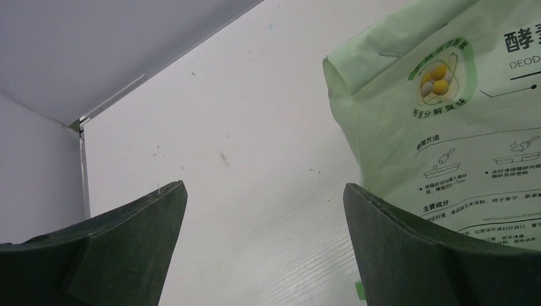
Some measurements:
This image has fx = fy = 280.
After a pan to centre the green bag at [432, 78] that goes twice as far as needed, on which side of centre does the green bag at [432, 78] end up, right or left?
Left
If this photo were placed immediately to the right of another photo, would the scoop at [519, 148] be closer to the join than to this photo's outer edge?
No
